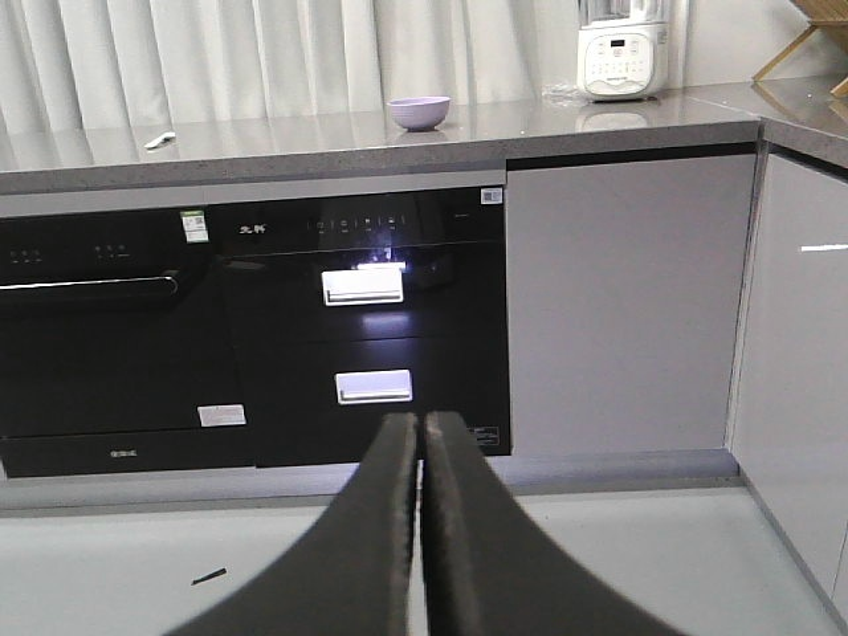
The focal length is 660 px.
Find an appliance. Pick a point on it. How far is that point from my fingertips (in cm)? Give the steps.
Where the fingertips would meet: at (421, 463), depth ≈ 12.0 cm
Appliance: at (623, 40), depth ≈ 145.3 cm
Ahead = object depth - fingertip depth = 145.3 - 12.0 = 133.3 cm
Right of the fingertips ≈ 44.3 cm
Down from the fingertips ≈ -59.7 cm
Straight-line distance = √(ahead² + right² + down²) = √(133.3² + 44.3² + (-59.7)²) = 152.6 cm
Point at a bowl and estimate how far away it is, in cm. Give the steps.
Position in the image: (416, 113)
Edge pixels: (391, 113), (445, 113)
Size in pixels = 445 - 391 = 54 px
Physical size ≈ 11.0 cm
Depth = focal length × physical size / size in pixels = 660 × 11.0 / 54 = 134.4 cm
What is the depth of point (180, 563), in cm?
140.4
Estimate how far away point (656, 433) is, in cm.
144.4
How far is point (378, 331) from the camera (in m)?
1.37
